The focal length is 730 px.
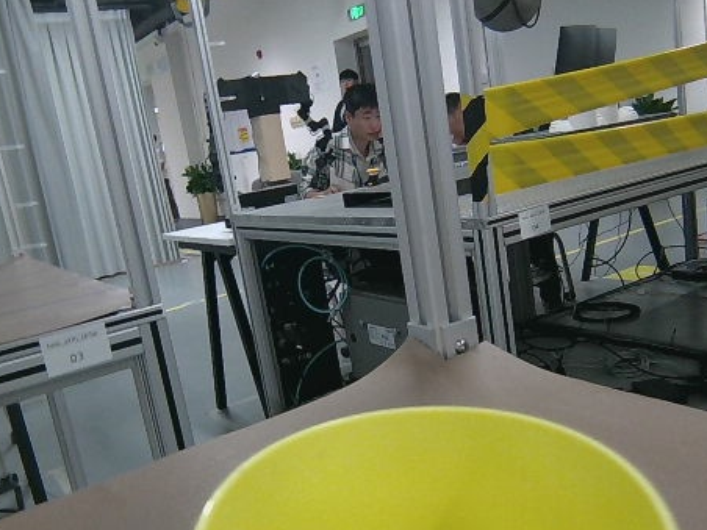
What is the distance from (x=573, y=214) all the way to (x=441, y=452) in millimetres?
1345

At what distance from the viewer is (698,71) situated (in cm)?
160.4

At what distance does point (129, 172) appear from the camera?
97.6 centimetres

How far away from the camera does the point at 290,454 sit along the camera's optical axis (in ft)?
0.411

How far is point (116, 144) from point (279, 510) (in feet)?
2.988

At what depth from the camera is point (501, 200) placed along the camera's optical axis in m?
1.333

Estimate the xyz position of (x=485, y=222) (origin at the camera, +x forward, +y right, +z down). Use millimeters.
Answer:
(1308, 239, -76)

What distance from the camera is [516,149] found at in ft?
4.468

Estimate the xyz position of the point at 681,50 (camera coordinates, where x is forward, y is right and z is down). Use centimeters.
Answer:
(156.7, 70.8, -46.3)

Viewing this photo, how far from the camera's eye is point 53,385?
0.927m

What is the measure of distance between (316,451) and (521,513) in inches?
1.49

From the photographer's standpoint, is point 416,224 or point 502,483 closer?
point 502,483

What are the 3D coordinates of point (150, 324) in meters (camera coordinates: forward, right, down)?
(0.980, -0.271, 0.080)

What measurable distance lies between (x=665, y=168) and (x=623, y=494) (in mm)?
1606

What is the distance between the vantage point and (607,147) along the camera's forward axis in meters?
1.482

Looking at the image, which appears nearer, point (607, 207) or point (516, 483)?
point (516, 483)

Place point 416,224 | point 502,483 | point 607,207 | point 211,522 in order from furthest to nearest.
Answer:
point 607,207, point 416,224, point 502,483, point 211,522

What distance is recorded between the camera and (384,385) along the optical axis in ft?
1.543

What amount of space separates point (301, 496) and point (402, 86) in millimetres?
390

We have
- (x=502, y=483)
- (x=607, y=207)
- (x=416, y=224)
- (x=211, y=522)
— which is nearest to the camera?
(x=211, y=522)

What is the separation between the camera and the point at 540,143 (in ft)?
4.561

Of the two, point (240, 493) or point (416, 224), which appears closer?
point (240, 493)

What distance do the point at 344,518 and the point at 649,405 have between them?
1.017 feet
